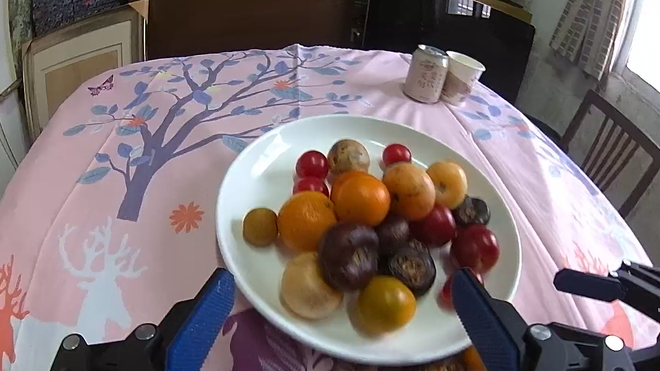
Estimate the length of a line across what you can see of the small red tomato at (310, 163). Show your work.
Real size ≈ 2.9 cm
Endpoints: (296, 163), (328, 165)
Size in the image = sqrt((328 - 296)^2 + (165 - 163)^2) = 32 px
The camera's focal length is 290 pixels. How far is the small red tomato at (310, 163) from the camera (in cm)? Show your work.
Depth = focal length * real size / size in the image = 290 * 2.9 / 32 = 26.3 cm
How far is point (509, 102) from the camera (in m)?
1.402
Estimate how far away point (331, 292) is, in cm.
16.9
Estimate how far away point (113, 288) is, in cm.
16.5
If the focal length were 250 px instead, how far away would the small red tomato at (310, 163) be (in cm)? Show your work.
Depth = focal length * real size / size in the image = 250 * 2.9 / 32 = 22.7 cm
